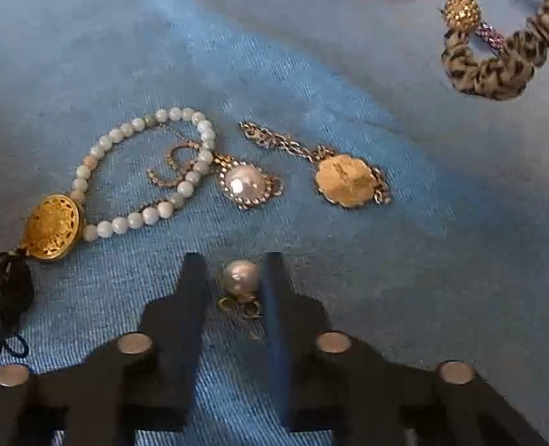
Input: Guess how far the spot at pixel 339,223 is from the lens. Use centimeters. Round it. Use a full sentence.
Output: In camera coordinates, the spot at pixel 339,223 has a depth of 15 centimeters.
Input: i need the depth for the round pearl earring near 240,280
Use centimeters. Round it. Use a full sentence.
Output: The range from the camera to the round pearl earring near 240,280 is 12 centimeters.
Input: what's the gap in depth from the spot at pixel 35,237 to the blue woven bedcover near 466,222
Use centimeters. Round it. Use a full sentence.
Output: The front-to-back separation from the spot at pixel 35,237 back to the blue woven bedcover near 466,222 is 3 centimeters.
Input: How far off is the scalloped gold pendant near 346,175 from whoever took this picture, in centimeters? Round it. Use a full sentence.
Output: The scalloped gold pendant near 346,175 has a depth from the camera of 16 centimeters.
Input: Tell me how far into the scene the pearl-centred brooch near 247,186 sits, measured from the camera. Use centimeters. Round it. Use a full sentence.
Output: From the viewpoint of this photo, the pearl-centred brooch near 247,186 is 15 centimeters away.
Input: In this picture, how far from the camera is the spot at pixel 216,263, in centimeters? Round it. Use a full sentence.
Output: In this image, the depth of the spot at pixel 216,263 is roughly 13 centimeters.
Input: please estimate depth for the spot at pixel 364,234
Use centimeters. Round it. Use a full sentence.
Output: The range from the camera to the spot at pixel 364,234 is 15 centimeters.
